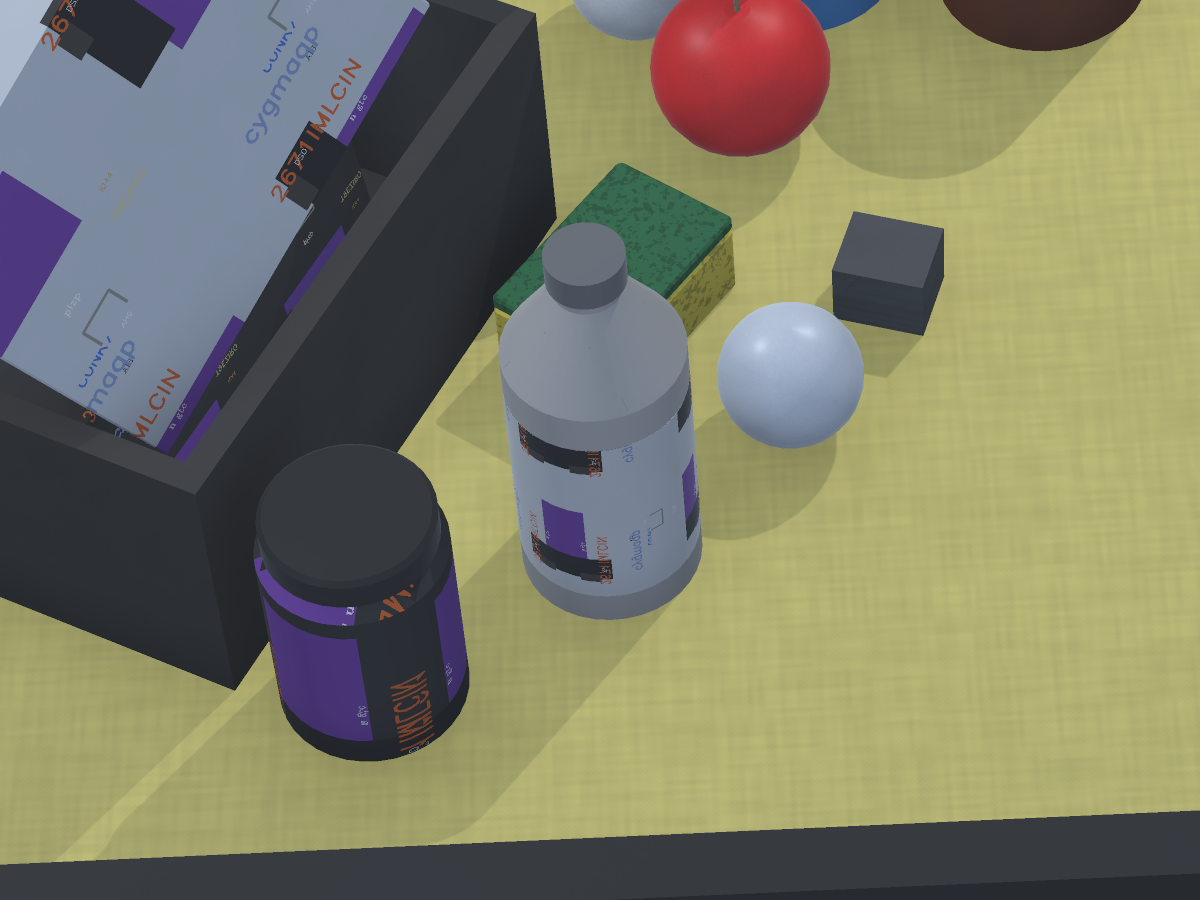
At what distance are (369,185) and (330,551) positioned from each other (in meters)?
0.291

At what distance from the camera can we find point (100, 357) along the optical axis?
176.4 centimetres

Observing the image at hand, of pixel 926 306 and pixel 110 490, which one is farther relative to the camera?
pixel 926 306

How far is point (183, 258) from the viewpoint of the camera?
69.85 inches

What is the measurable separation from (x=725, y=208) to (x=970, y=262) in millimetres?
103

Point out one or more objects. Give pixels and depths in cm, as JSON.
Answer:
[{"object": "jar", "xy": [361, 603], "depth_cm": 174.9}, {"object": "bottle", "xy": [601, 433], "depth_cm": 177.4}]

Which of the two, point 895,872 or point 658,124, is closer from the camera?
point 895,872

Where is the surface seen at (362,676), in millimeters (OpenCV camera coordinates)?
(-86, 82, 1778)

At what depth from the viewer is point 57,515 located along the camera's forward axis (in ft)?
5.962

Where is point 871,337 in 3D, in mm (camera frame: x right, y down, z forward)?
(107, -44, 1940)

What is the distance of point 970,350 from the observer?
76.11 inches

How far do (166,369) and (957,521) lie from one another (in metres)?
0.314

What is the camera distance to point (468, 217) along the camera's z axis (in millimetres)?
1904

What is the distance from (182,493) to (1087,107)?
0.456 metres

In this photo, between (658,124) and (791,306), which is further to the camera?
(658,124)

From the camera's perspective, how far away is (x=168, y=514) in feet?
5.831

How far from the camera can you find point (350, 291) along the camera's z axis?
182.3cm

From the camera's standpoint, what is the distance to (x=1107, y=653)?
1838mm
